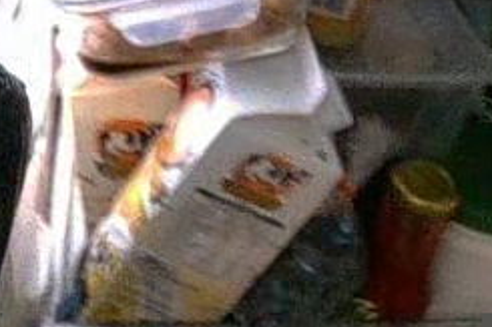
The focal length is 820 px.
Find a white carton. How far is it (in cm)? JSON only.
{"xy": [239, 167], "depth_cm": 39.5}
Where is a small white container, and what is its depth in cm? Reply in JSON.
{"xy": [486, 275], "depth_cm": 46.8}
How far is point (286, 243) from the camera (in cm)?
43.3
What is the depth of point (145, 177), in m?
0.437
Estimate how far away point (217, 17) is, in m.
0.387
